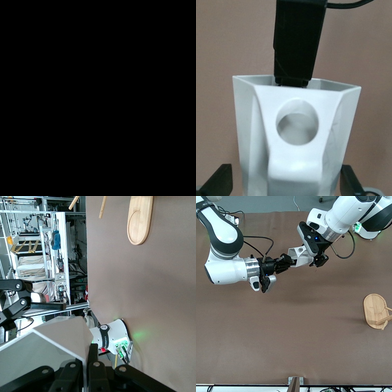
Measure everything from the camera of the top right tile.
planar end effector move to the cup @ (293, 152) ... Right: 0.008 m and up: 0.040 m
